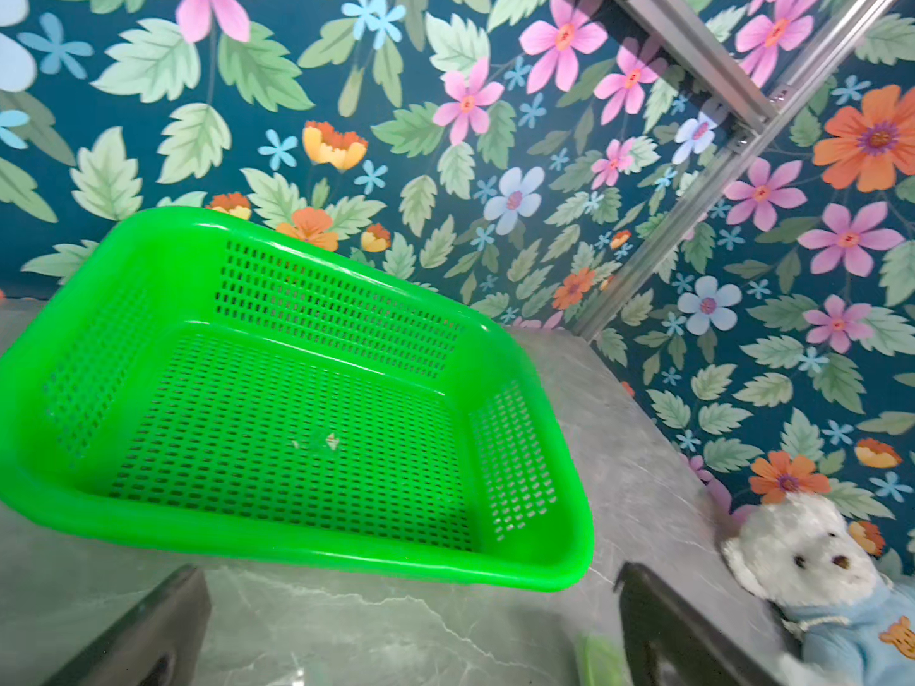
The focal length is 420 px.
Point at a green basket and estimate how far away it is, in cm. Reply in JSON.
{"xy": [244, 399], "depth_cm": 36.5}
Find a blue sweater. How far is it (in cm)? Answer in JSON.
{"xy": [888, 649], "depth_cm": 43.9}
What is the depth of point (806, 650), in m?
0.466
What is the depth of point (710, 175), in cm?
67.3
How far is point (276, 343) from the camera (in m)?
0.423
